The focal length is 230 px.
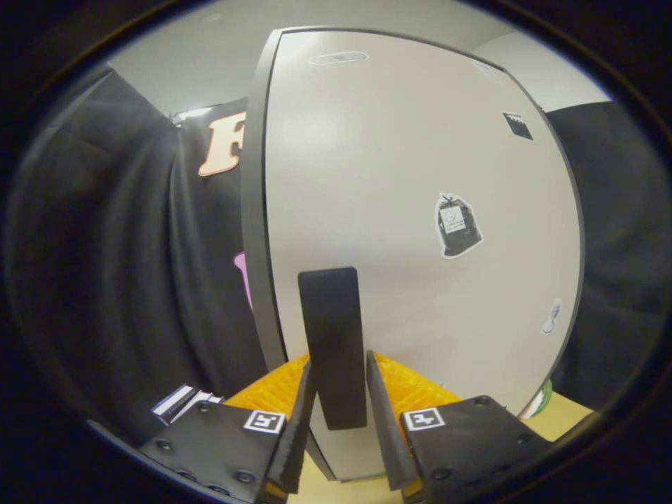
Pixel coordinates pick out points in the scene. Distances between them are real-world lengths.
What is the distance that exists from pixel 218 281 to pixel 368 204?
660 millimetres

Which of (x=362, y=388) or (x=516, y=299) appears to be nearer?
(x=362, y=388)

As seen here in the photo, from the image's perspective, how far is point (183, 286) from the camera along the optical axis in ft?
2.08

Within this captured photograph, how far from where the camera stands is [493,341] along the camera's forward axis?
0.488ft

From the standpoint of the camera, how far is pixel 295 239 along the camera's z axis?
0.14 m

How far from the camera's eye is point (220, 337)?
0.64 meters

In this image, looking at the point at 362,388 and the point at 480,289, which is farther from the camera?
the point at 480,289

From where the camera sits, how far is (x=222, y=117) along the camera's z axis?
718 mm

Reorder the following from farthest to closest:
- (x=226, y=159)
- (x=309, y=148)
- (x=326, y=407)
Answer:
(x=226, y=159) > (x=309, y=148) > (x=326, y=407)

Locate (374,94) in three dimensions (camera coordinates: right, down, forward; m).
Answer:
(0.030, -0.151, 0.144)

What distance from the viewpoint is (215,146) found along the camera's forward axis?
2.299 ft

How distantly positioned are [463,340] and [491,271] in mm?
67

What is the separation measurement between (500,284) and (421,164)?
0.409 ft

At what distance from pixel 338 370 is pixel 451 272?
106 millimetres

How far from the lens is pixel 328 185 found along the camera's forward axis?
143 mm

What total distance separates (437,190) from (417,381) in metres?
0.14

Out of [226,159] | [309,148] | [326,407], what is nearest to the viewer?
[326,407]

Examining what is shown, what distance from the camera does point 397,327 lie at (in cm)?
14.5

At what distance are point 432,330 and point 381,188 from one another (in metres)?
0.12

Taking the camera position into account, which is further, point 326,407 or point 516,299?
point 516,299

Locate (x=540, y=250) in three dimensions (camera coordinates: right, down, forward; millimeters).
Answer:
(192, -4, 152)

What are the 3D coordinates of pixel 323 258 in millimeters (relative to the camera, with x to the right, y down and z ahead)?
(-8, 5, 143)

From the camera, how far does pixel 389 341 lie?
0.475ft
